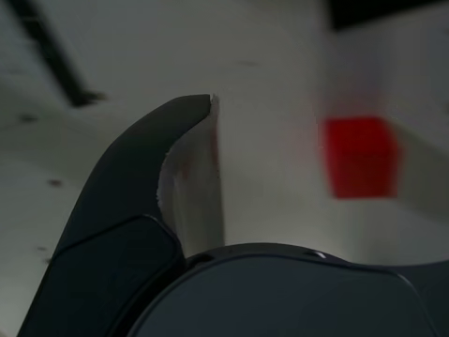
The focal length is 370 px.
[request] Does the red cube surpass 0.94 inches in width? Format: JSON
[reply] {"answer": true}
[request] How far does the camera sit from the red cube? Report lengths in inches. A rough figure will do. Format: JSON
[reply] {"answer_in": 9}
